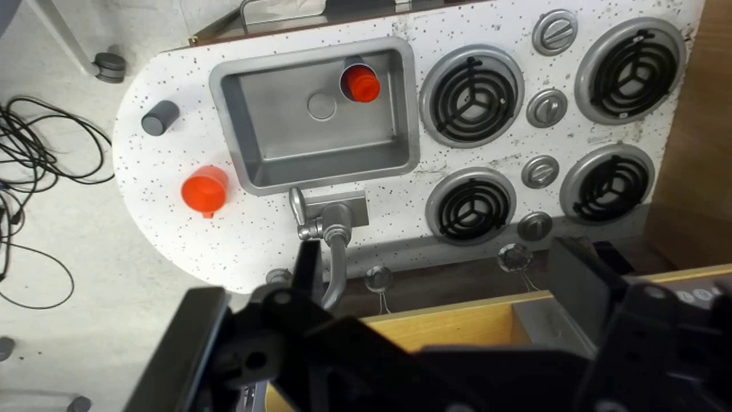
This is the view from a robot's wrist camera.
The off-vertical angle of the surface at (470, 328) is 79°.
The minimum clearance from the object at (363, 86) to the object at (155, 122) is 0.204 metres.
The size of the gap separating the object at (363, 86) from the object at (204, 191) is 0.198 metres.
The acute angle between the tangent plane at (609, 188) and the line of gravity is 86°.
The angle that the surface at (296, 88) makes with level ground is 3°.
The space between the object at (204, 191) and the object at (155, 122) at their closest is 0.065 metres.
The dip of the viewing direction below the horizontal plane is 60°.
